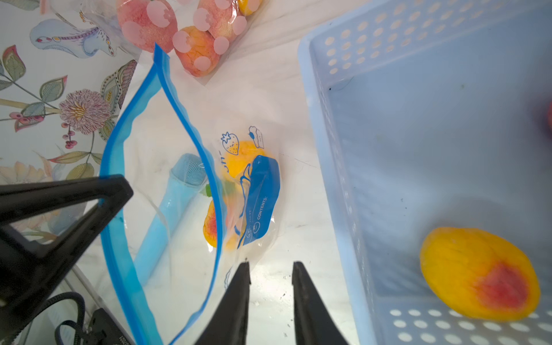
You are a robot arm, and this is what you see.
**Question:** If the wrist camera were remounted upside down, on which side of the gripper would the peach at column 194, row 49 show up in its photos, right or left?
1) left 2) right
**Answer:** 2

**Question:** Is the peach in the direction the gripper goes when it moves left in the camera image?
1) yes 2) no
**Answer:** 1

